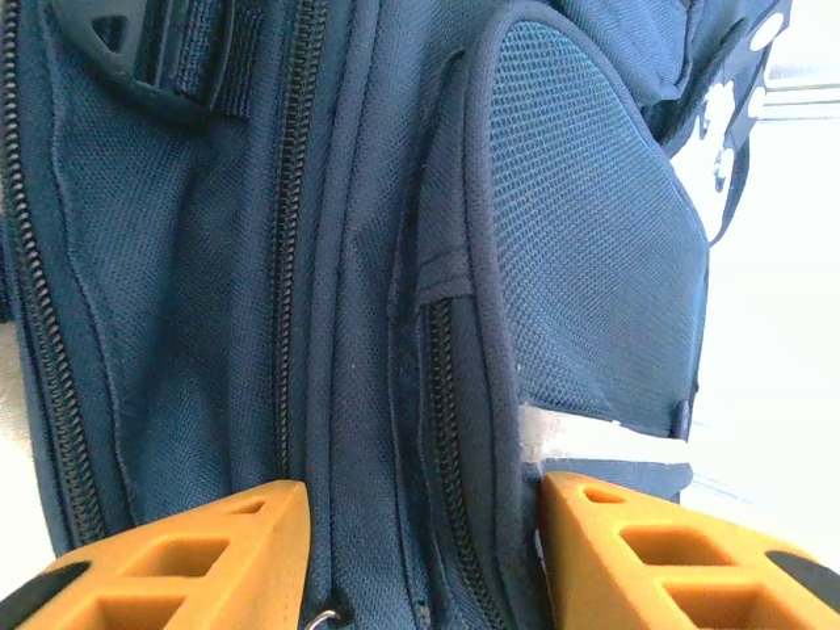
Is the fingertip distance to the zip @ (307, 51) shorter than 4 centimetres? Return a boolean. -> False
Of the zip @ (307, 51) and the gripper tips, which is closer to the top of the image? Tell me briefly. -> The zip @ (307, 51) is closer to the top edge than the gripper tips.
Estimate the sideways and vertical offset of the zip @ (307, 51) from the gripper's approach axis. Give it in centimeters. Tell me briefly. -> Move 1.9 centimetres to the left and 7.4 centimetres up.
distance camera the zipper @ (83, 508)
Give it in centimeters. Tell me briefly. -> The camera is separated from the zipper @ (83, 508) by 9.0 centimetres.
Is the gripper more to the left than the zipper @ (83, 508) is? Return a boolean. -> False
